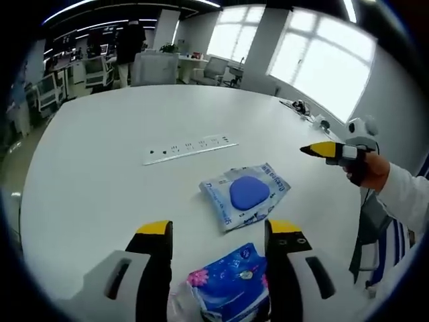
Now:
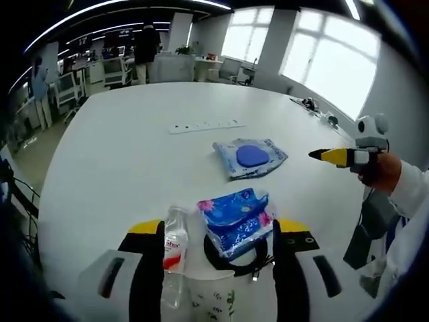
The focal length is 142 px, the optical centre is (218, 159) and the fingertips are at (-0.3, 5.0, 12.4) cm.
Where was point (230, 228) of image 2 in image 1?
[230, 305]
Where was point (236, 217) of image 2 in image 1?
[236, 288]
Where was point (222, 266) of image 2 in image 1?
out of view
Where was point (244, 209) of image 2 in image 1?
[245, 275]
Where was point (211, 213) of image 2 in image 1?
[206, 286]
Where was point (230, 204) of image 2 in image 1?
[226, 269]
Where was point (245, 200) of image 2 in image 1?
[245, 260]
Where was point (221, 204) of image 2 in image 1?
[216, 271]
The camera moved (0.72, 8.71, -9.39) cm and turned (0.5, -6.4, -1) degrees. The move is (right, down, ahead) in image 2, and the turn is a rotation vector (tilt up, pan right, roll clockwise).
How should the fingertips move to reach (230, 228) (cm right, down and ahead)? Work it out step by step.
In image 1: (230, 305)
Lens distortion: too large to triangulate
Depth ≈ 20.8 cm
Right of the camera ≈ 1.9 cm
Down from the camera ≈ 11.0 cm
Offset = (right, down, depth) - fingertips = (1.9, 11.0, 20.8) - (-0.3, 5.0, 12.4) = (2.2, 6.0, 8.4) cm
Between the fingers? no
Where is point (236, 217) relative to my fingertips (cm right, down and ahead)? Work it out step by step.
In image 1: (236, 288)
Lens distortion: too large to triangulate
Depth ≈ 22.4 cm
Right of the camera ≈ 3.0 cm
Down from the camera ≈ 9.7 cm
Offset = (right, down, depth) - fingertips = (3.0, 9.7, 22.4) - (-0.3, 5.0, 12.4) = (3.3, 4.7, 10.0) cm
Between the fingers? no
